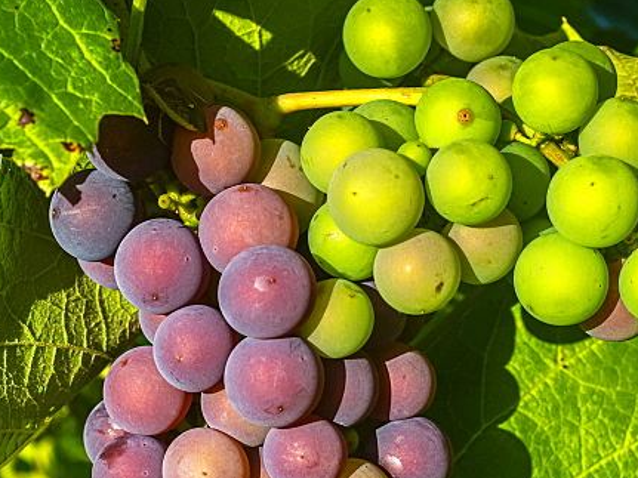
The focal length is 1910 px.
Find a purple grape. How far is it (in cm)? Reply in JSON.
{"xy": [244, 222], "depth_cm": 30.2}
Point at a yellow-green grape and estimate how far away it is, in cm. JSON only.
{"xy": [376, 196], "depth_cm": 29.4}
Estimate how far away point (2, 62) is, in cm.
28.9
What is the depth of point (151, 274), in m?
0.30
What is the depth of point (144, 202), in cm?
31.6
